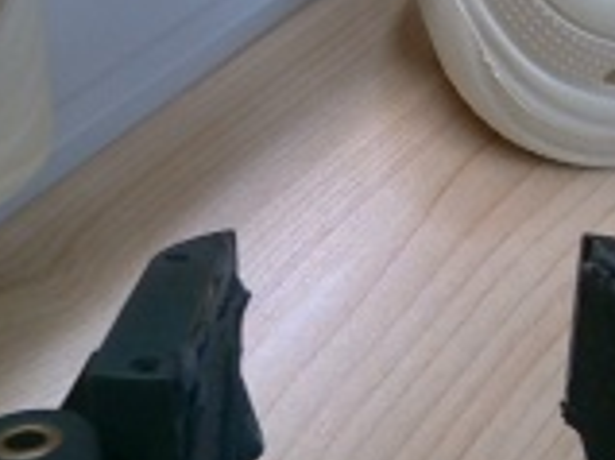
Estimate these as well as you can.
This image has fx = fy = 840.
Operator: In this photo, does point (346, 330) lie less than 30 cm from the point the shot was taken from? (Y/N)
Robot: Y
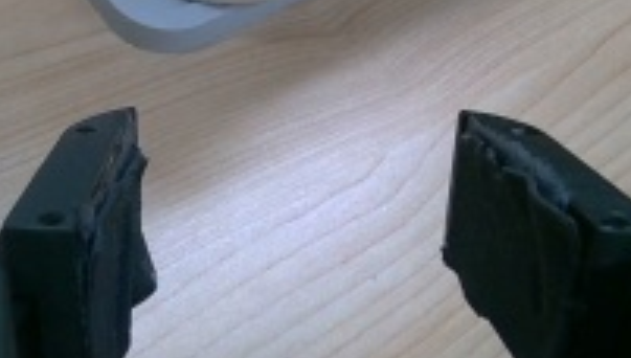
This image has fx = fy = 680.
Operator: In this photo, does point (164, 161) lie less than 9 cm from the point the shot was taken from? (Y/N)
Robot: N
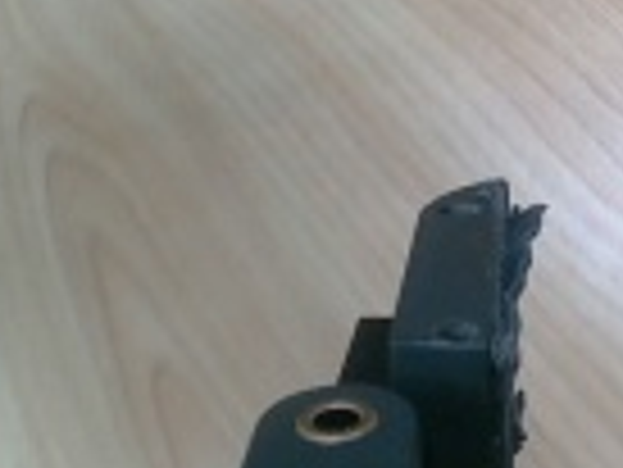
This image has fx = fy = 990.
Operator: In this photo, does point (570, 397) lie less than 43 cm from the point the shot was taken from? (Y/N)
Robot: Y
